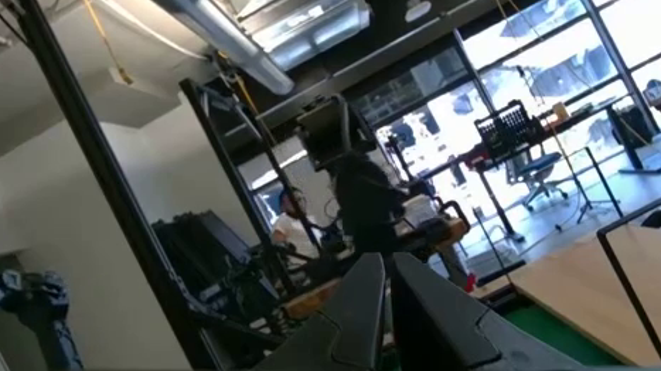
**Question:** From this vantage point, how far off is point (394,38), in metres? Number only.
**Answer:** 4.359

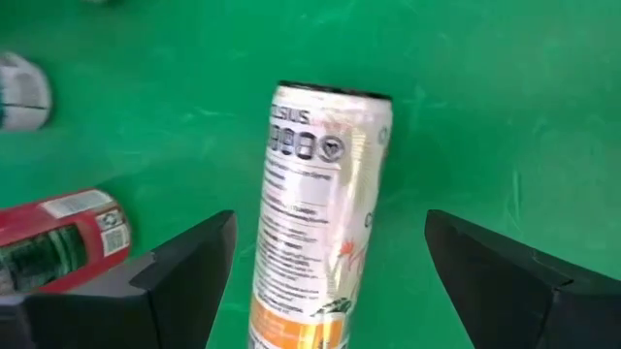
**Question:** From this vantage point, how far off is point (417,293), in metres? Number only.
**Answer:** 0.187

